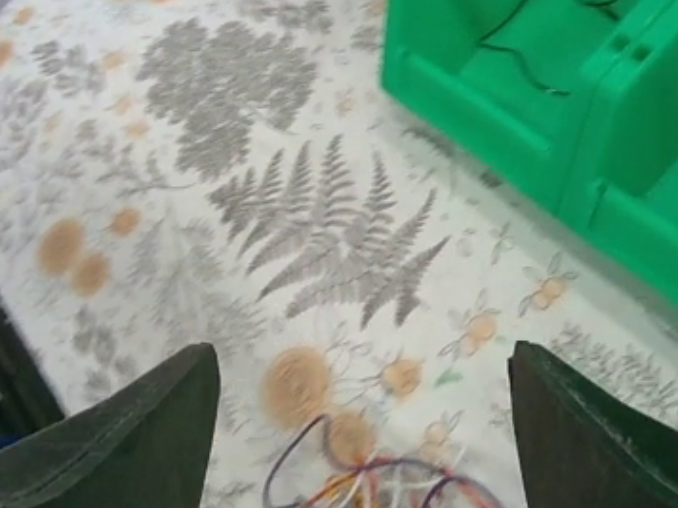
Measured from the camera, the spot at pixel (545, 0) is 14.9 inches away.
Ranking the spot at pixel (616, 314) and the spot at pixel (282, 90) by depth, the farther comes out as the spot at pixel (282, 90).
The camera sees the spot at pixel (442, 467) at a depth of 12.7 inches.
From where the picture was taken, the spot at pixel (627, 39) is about 10.4 inches away.
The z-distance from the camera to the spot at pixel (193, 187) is 18.0 inches.
